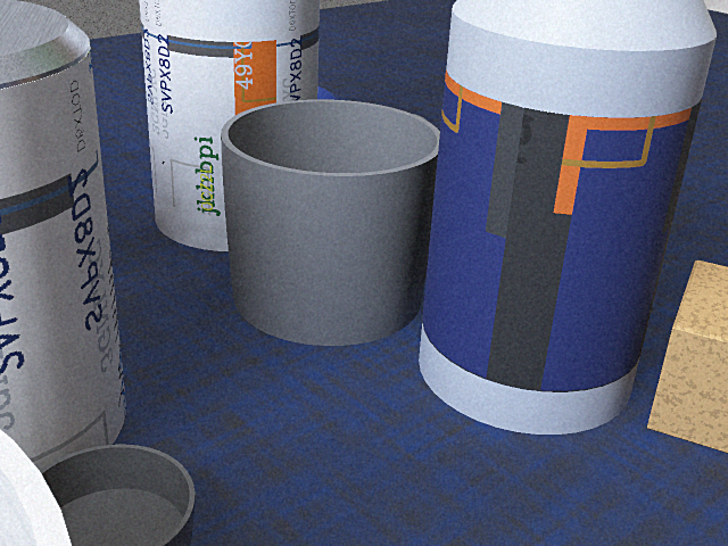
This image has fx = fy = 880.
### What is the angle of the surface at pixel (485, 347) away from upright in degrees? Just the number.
0

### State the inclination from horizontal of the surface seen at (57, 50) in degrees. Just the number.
45

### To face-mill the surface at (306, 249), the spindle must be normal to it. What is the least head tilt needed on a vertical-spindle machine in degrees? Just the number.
88

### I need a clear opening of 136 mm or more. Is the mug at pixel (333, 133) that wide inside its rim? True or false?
false

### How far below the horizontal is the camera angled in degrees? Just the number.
29

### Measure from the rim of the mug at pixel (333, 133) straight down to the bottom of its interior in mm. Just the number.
57

